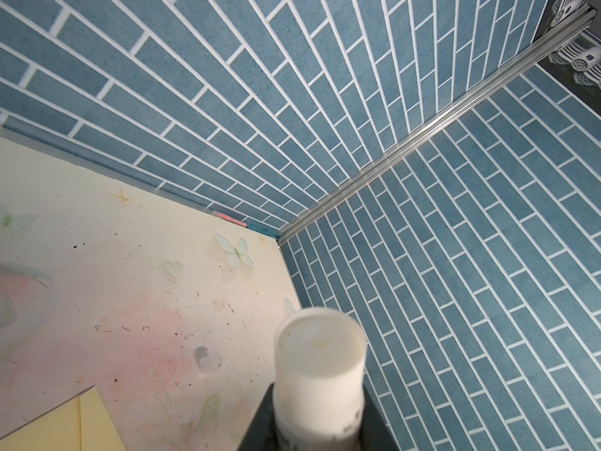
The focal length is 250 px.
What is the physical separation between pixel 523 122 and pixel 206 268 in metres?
0.810

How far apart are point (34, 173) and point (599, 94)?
1.061 m

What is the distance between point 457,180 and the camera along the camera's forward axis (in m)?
0.659

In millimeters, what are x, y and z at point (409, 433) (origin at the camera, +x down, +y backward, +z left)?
(484, -579, -273)

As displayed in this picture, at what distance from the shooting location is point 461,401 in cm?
54.2

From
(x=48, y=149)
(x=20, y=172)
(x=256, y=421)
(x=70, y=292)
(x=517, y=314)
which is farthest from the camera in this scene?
(x=517, y=314)

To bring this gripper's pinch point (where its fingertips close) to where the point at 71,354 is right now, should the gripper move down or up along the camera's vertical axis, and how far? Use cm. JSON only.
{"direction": "down", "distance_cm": 7.3}

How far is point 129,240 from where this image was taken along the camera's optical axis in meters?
0.413

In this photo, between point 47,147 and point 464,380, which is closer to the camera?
point 47,147

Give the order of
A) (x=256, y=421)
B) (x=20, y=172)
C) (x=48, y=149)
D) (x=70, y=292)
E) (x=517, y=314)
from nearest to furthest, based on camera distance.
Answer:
(x=256, y=421) < (x=70, y=292) < (x=20, y=172) < (x=48, y=149) < (x=517, y=314)

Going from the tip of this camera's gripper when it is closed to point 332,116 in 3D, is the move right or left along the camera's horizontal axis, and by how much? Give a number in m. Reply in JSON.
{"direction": "right", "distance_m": 0.068}

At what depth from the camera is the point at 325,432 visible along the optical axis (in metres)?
0.060

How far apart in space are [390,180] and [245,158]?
1.400 ft

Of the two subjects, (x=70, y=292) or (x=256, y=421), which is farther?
(x=70, y=292)

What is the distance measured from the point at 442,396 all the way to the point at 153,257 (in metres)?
0.687

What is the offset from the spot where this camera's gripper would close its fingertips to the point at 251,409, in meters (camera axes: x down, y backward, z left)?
(0.236, -0.326, 0.088)

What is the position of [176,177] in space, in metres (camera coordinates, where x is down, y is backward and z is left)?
(-0.090, -0.551, 0.257)

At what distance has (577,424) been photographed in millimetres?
441

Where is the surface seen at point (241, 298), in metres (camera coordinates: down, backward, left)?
(0.152, -0.548, 0.127)

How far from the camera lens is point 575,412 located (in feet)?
1.463

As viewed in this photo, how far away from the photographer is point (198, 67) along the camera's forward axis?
1.331 ft

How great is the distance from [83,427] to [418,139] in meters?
0.838

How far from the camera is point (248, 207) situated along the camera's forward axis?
721 millimetres

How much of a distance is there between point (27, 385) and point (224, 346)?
0.801ft

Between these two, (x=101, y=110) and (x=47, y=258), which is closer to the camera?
(x=47, y=258)

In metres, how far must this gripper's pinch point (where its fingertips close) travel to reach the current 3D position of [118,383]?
0.323

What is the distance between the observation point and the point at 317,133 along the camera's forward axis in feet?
1.945
